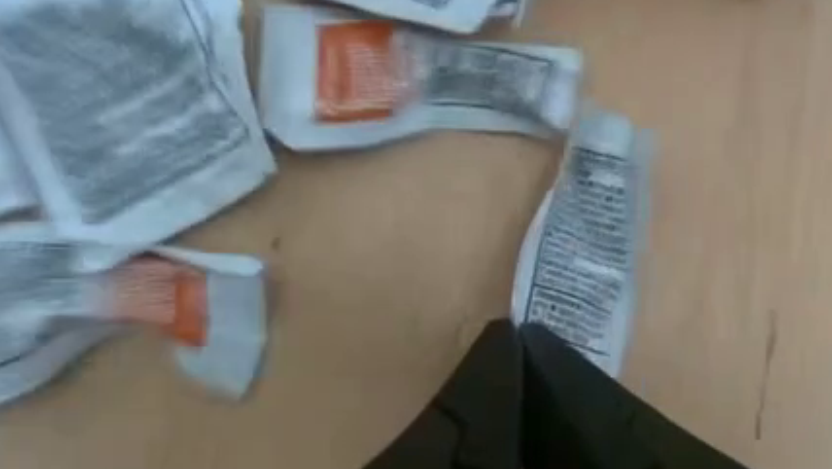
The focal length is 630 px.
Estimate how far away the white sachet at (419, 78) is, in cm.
12.2
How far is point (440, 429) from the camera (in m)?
0.07
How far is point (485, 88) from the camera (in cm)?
12.4
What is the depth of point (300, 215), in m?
0.12
